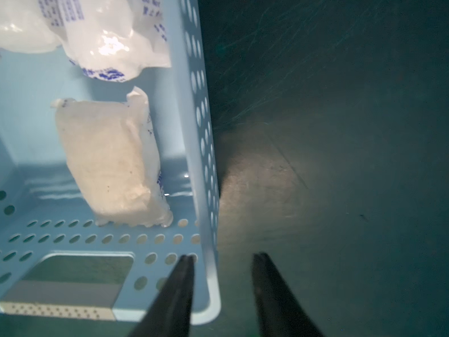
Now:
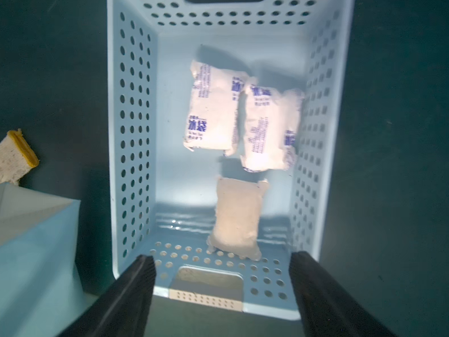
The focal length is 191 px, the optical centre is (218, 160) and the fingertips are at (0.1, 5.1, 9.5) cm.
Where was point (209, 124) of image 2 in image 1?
out of view
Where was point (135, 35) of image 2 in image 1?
out of view
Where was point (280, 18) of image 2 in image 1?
out of view
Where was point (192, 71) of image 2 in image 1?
out of view
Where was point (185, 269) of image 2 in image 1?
[53, 257]
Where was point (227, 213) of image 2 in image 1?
[80, 164]
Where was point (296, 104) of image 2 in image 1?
out of view
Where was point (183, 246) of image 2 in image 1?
[67, 221]
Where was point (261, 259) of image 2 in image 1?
[176, 223]
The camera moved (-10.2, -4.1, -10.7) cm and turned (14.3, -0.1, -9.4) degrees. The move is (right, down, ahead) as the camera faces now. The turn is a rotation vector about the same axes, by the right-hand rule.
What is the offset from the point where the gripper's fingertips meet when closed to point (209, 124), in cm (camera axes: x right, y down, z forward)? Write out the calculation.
In image 1: out of view, so can't triangulate
Estimated depth ≈ 23.1 cm
Right of the camera ≈ -1.0 cm
Down from the camera ≈ -3.9 cm
Offset = (right, down, depth) - fingertips = (-1.0, -3.9, 23.1) - (0.1, 5.1, 9.5) = (-1.1, -9.0, 13.6) cm
Is that point where the fingertips would close? no
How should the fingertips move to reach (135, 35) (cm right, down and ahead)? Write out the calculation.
In image 1: out of view, so can't triangulate
Estimated depth ≈ 21.8 cm
Right of the camera ≈ -9.4 cm
Down from the camera ≈ -13.2 cm
Offset = (right, down, depth) - fingertips = (-9.4, -13.2, 21.8) - (0.1, 5.1, 9.5) = (-9.5, -18.3, 12.3) cm
Is that point where the fingertips would close? no
